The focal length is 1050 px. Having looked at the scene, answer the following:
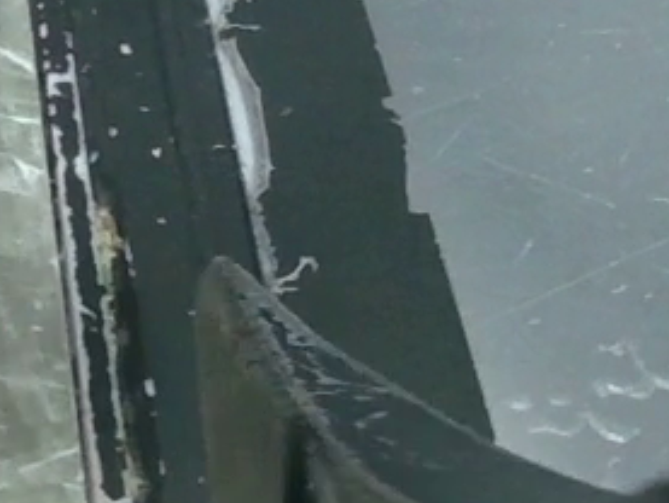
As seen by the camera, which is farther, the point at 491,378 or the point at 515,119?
the point at 515,119

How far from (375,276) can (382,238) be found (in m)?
0.013

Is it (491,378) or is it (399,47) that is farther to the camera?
(399,47)

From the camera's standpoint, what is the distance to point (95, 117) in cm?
33.7

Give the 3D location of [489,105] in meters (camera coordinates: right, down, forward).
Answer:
(0.049, -0.049, 0.359)

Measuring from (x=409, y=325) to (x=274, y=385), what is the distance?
0.748 ft

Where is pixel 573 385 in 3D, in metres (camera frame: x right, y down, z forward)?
(0.066, 0.038, 0.329)

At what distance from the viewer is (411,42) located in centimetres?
36.3

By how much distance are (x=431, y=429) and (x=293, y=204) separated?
24.2 centimetres

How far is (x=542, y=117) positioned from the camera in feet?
1.186

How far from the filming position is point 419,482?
79 millimetres

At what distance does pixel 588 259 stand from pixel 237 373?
0.823 feet

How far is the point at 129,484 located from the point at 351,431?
221mm

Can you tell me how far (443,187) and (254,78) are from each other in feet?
0.228

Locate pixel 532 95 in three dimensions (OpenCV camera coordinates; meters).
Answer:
(0.063, -0.052, 0.363)

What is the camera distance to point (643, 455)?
32.5 centimetres

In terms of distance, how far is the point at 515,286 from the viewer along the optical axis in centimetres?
33.7

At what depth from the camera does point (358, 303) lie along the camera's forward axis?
324 millimetres

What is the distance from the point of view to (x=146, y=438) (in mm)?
303

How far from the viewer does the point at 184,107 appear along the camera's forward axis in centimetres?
34.2
